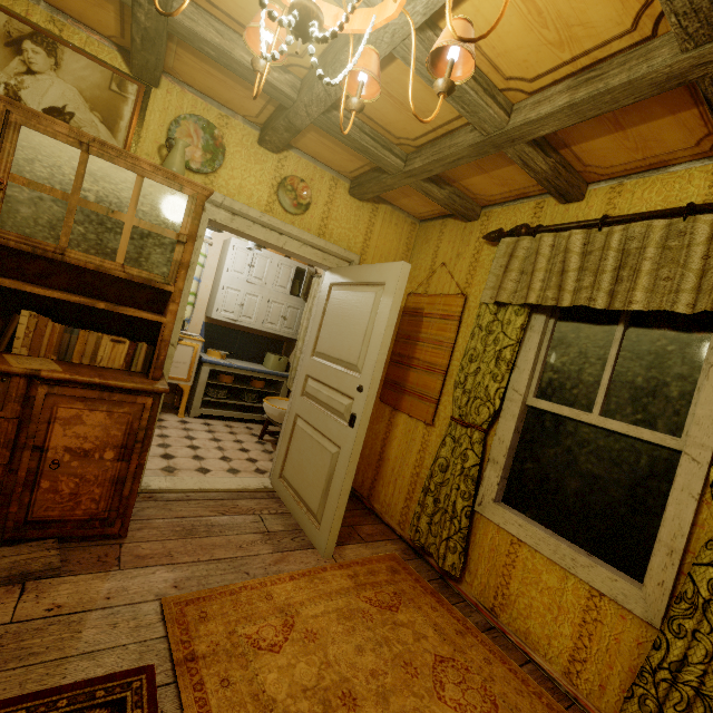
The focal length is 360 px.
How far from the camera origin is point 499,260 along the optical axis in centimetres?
259

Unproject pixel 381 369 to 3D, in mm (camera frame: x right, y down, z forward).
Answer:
(171, 87, 2434)

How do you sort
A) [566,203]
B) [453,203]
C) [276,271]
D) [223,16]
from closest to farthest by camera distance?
[223,16] < [566,203] < [453,203] < [276,271]

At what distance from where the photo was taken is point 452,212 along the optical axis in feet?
10.0

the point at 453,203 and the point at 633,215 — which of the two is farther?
the point at 453,203

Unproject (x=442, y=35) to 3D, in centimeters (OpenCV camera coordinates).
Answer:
(26, -97, 108)

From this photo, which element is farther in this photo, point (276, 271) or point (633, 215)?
point (276, 271)

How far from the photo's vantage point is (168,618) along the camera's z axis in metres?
1.69

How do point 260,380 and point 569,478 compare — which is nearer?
point 569,478

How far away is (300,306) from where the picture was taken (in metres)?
5.44

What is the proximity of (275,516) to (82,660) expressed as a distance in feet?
4.98

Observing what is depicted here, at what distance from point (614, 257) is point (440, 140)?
49.8 inches

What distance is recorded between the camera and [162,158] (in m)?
2.45

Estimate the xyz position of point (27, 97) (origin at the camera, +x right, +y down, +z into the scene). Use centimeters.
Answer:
(-189, -149, 205)

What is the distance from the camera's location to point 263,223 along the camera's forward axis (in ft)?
9.27

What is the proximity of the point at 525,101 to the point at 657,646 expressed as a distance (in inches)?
104

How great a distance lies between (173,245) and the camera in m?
2.17

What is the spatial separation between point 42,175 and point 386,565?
313cm

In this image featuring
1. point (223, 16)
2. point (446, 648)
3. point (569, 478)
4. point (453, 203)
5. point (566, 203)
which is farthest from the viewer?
point (453, 203)

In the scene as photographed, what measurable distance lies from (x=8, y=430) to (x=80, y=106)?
1940 mm

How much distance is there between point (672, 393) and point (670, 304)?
49 centimetres

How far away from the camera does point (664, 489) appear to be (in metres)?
1.81

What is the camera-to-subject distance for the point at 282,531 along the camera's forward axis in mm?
2684
